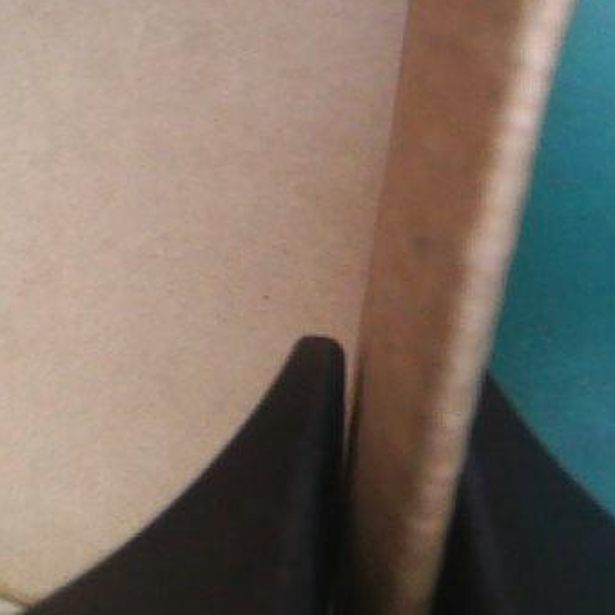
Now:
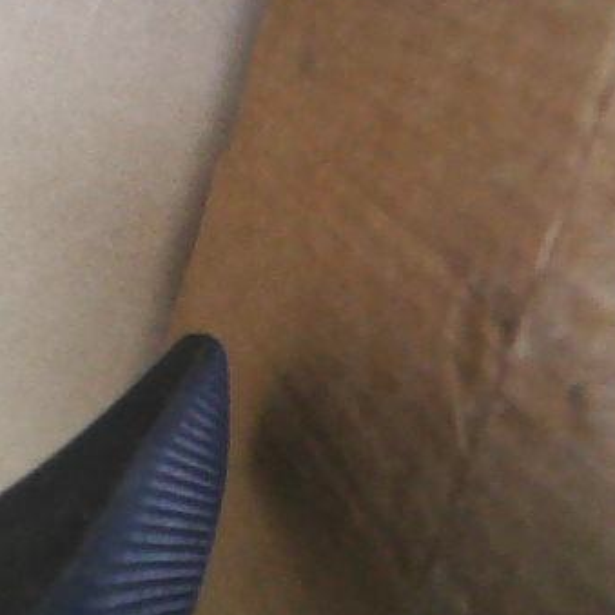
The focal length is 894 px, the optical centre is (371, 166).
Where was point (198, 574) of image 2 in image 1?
on the gripper
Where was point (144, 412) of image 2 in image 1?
on the gripper
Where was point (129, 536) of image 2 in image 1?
on the gripper
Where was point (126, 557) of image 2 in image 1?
on the gripper
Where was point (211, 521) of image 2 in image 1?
on the gripper
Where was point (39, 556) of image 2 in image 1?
on the gripper
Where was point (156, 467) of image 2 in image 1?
on the gripper
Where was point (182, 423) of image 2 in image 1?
on the gripper
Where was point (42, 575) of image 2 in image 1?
on the gripper
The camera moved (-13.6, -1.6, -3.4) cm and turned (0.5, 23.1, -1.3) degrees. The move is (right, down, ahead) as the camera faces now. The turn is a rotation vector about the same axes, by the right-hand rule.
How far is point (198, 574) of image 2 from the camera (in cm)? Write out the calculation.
Match in image 1: it moves with the camera, so can't triangulate
Estimated depth ≈ 10.7 cm
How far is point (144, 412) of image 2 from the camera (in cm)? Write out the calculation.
Match in image 1: it moves with the camera, so can't triangulate
Estimated depth ≈ 9.4 cm
